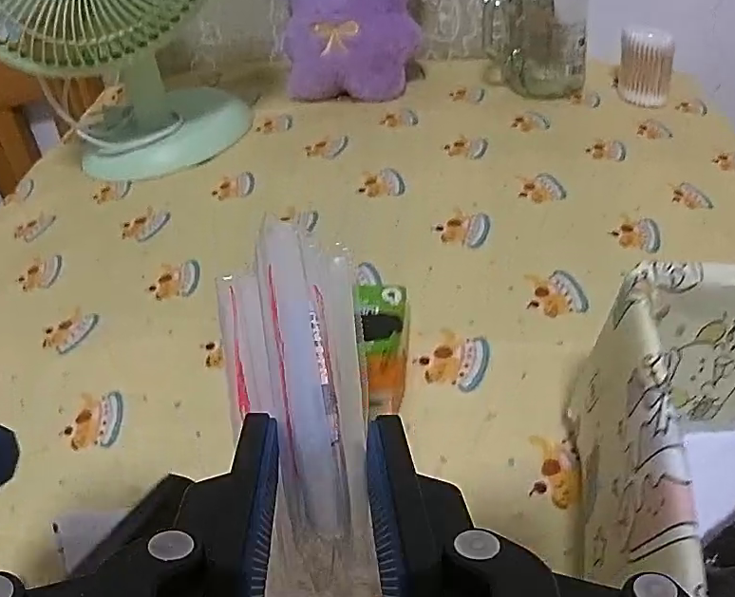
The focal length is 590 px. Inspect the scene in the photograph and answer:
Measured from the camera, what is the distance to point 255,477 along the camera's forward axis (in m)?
0.097

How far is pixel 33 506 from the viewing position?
24.0 centimetres

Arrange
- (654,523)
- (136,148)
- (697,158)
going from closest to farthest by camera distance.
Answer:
1. (654,523)
2. (697,158)
3. (136,148)

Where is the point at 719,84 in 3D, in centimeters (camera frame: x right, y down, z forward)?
(44.4, -26.0, 60.1)

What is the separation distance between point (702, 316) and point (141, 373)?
275 millimetres

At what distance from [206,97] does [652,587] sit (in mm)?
581

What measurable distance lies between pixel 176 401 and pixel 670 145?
0.436 meters

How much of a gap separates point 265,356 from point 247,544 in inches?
2.72

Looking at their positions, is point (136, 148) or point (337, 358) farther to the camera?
point (136, 148)

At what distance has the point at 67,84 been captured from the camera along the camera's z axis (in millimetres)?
631

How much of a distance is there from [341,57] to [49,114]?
0.444 m

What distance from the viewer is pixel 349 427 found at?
0.441 feet

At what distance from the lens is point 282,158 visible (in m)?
0.477

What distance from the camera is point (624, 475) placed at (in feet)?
0.515

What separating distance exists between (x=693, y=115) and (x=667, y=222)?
0.212 meters

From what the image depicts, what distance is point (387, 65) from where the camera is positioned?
1.741 feet

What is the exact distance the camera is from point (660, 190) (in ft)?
1.291

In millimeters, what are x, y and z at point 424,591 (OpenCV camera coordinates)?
(9, 41, 75)

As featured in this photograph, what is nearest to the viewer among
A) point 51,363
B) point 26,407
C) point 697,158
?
point 26,407

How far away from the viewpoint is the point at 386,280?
34.5cm

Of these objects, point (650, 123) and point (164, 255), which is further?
point (650, 123)

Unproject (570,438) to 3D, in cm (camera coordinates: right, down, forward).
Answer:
(9.3, 6.3, 25.2)

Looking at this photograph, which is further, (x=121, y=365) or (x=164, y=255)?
(x=164, y=255)
